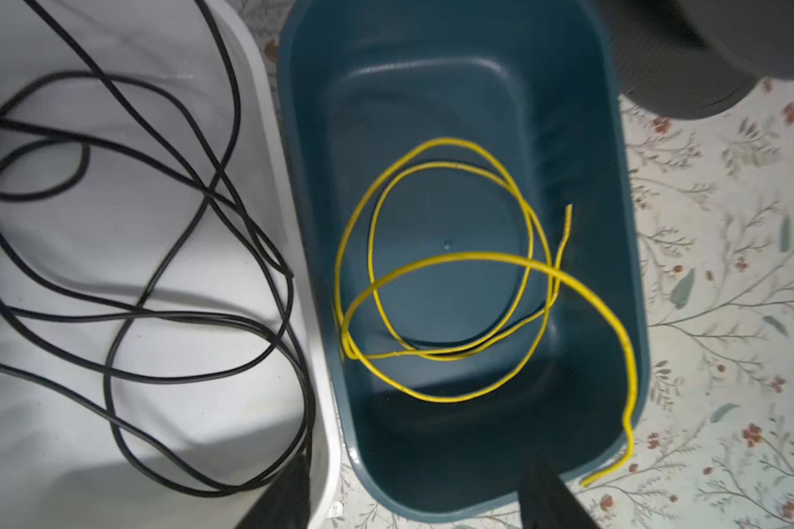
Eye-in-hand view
> How should the gripper move sideways to line up with the teal tray at pixel (625,229): to the left or to the right?
right
> If the robot picked up the teal tray at pixel (625,229), would it need to carry it left or right to reach the white tray at pixel (279,174)?
left
> To move toward the white tray at pixel (279,174), should the gripper go up or down in the image?
up
